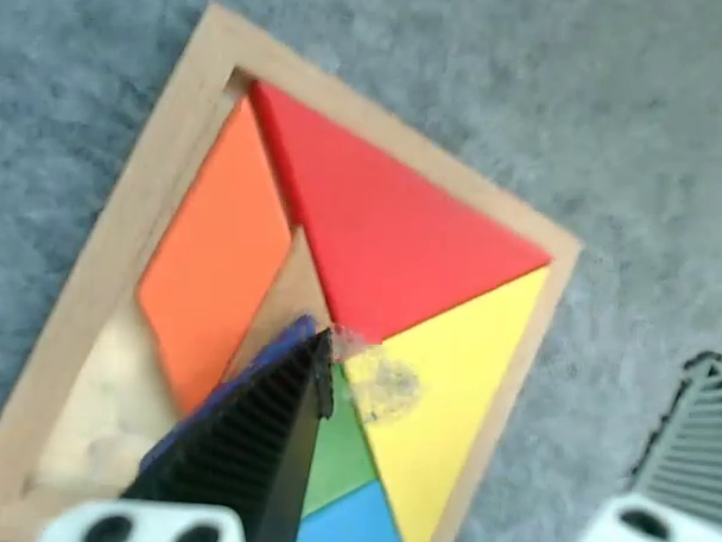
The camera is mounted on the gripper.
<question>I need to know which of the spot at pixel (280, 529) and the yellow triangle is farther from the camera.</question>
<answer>yellow triangle</answer>
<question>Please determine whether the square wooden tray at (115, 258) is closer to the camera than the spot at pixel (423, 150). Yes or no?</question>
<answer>Yes.</answer>
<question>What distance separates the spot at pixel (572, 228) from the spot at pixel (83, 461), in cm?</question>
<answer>14.9</answer>
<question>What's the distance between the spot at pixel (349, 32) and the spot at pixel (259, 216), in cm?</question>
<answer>5.4</answer>
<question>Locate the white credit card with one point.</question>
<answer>Not visible.</answer>
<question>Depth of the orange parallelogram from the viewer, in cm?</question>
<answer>11.8</answer>
